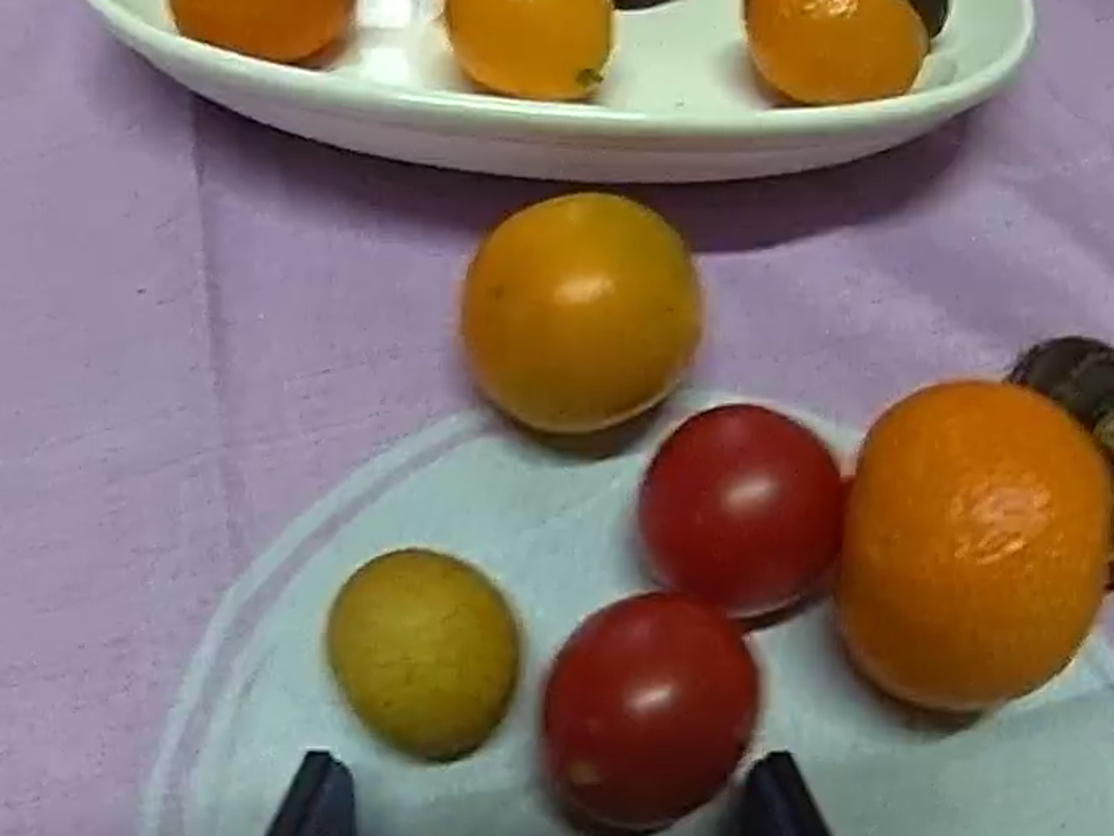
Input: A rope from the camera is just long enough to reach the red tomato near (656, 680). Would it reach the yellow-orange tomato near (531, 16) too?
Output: no
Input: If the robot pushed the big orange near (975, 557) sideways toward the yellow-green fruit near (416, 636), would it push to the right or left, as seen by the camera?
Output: left
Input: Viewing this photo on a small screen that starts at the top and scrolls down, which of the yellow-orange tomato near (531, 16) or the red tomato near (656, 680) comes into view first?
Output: the yellow-orange tomato
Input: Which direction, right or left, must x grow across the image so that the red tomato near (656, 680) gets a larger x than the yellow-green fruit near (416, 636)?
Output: right
